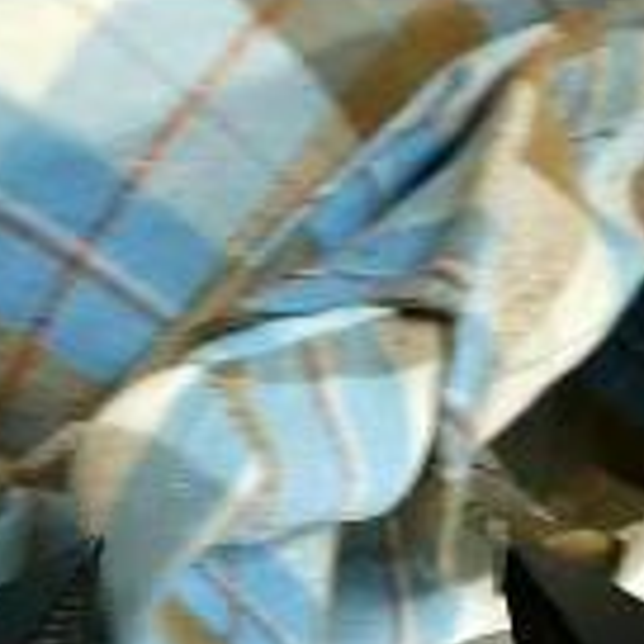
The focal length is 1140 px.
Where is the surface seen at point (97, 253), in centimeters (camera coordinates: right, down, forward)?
(-4.9, -1.5, 24.9)

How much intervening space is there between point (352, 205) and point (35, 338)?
7.8 centimetres

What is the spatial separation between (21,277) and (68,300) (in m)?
0.012

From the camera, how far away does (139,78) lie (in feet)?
0.820

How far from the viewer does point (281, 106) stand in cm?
26.9

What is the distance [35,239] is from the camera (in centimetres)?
24.2

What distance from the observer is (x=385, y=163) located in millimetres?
266

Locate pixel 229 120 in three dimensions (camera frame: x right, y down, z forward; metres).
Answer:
(-0.021, -0.046, 0.262)

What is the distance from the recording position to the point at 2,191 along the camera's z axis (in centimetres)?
23.7

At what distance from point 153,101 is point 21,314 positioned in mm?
55

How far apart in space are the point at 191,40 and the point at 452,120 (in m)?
0.062

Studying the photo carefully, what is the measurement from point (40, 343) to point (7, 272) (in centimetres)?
1.7

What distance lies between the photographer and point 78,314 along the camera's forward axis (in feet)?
0.820

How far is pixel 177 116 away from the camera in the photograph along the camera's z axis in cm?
25.5

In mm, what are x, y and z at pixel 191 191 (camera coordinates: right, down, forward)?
(-29, -29, 259)

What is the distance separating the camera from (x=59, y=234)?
0.802ft

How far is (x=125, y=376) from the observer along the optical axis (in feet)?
0.848

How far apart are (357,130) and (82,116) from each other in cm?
7.1
